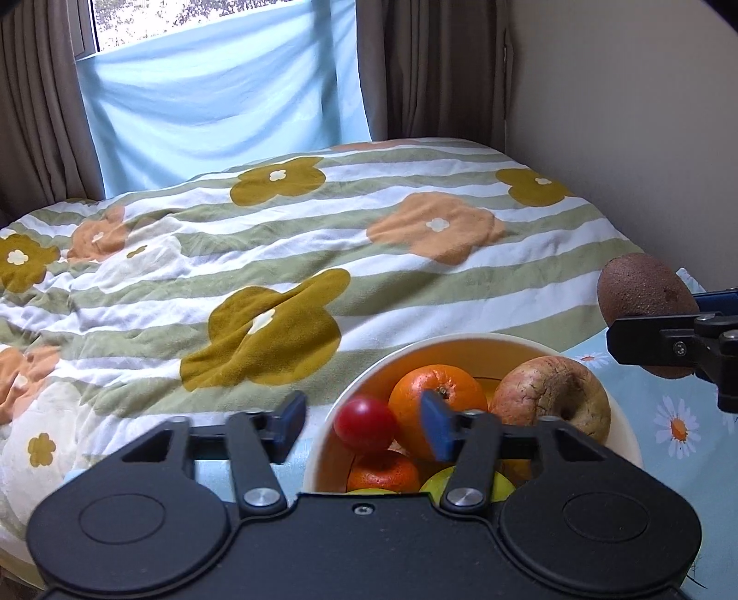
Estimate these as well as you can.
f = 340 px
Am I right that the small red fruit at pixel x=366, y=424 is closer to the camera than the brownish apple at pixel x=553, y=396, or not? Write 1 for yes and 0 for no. 0
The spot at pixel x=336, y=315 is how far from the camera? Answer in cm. 51.2 centimetres.
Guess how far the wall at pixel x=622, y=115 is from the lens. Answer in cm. Roughly 60.9 centimetres.
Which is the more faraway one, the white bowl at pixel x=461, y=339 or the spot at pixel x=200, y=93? The spot at pixel x=200, y=93 is further away.
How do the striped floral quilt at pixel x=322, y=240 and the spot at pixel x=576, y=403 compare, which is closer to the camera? That would be the spot at pixel x=576, y=403.
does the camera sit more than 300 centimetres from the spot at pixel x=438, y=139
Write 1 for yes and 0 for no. 0
